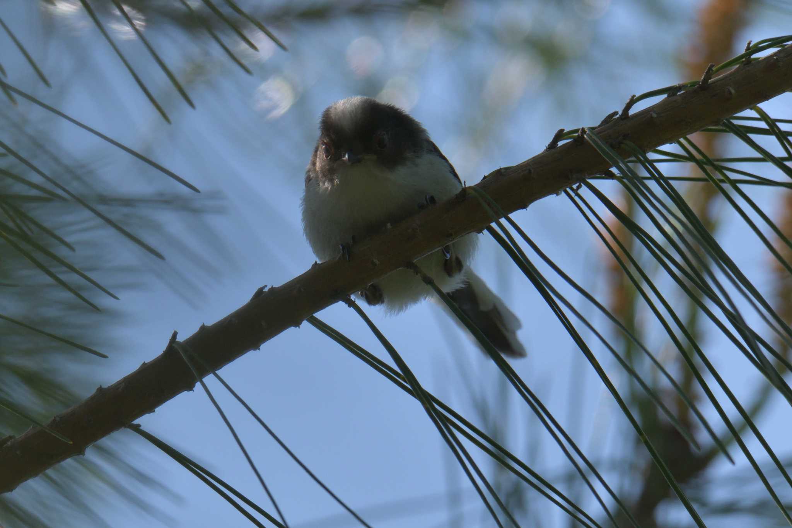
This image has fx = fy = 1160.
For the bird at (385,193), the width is 4.7 centimetres.
